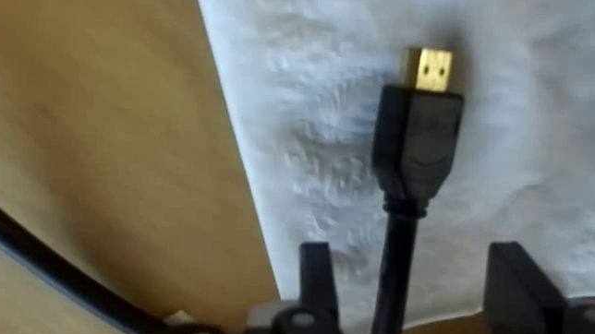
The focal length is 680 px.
quick check: pixel (440,319) or pixel (463,16) closer to cam? pixel (463,16)
Please give distance of pixel (177,126) from pixel (440,319). 9.4 cm
For this image, is the camera closer to pixel (409,139) or not, when compared with pixel (300,232)? yep
From where this photo was taken, how far away is pixel (334,125)? 17.0 cm
Camera distance of pixel (292,86)? 16.5 cm
